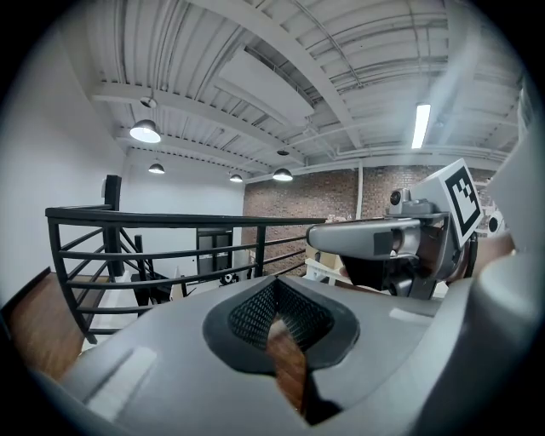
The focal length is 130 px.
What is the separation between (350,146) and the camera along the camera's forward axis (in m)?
2.830

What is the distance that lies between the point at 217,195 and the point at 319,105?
4.998 m

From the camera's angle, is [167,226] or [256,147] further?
[256,147]

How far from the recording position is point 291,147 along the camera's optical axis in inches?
137.67

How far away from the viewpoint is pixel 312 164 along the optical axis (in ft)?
13.012

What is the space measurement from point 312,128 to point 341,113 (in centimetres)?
67.0

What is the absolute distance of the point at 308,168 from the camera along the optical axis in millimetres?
3869

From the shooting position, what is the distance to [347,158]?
3045mm

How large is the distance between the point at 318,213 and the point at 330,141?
6.731 ft

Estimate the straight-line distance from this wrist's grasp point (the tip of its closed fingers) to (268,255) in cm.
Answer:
552.6

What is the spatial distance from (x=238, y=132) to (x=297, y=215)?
3075 mm

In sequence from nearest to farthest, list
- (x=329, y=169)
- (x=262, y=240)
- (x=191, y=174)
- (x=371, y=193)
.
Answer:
(x=262, y=240) → (x=371, y=193) → (x=329, y=169) → (x=191, y=174)

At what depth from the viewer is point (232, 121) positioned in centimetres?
231.3

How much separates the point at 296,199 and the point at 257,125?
263.7cm

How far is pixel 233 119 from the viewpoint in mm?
2314

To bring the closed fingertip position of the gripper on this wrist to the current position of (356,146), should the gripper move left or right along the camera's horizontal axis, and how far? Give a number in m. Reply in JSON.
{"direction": "right", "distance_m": 1.919}

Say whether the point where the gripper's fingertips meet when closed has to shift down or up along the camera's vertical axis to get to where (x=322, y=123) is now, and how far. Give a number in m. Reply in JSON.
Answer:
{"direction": "up", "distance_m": 1.920}

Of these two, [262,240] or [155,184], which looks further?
[155,184]

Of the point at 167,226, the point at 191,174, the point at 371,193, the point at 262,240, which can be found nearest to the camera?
the point at 167,226

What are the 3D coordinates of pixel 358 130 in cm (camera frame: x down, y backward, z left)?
(-181.8, -223.7, -186.7)

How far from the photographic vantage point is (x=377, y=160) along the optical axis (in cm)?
253.1

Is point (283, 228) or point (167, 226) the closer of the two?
point (167, 226)

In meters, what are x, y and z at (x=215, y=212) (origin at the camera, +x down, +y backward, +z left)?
(-0.011, -5.395, 2.608)

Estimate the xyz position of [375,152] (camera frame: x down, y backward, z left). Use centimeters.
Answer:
(-144.4, -242.6, -246.3)

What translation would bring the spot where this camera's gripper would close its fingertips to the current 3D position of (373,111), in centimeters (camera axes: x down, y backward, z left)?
(-191.2, -148.4, -181.3)

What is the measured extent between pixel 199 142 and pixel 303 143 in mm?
3055

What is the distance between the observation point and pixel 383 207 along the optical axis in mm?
2485
